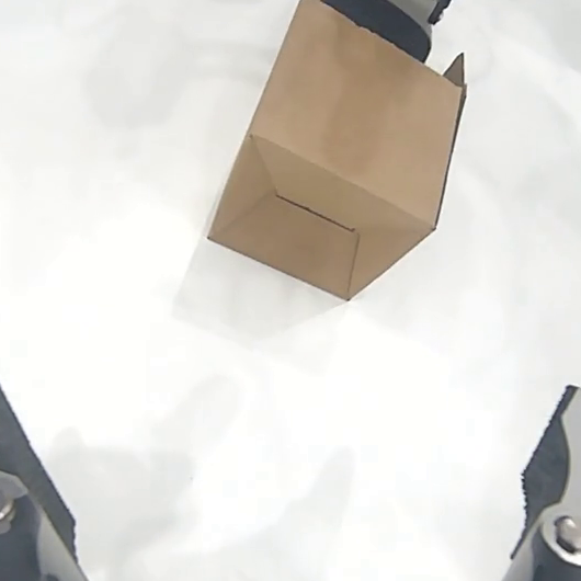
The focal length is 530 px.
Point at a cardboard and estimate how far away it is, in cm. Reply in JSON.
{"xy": [338, 178], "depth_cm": 20.1}
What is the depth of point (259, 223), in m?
0.238
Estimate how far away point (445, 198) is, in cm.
32.6
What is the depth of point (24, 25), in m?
0.253
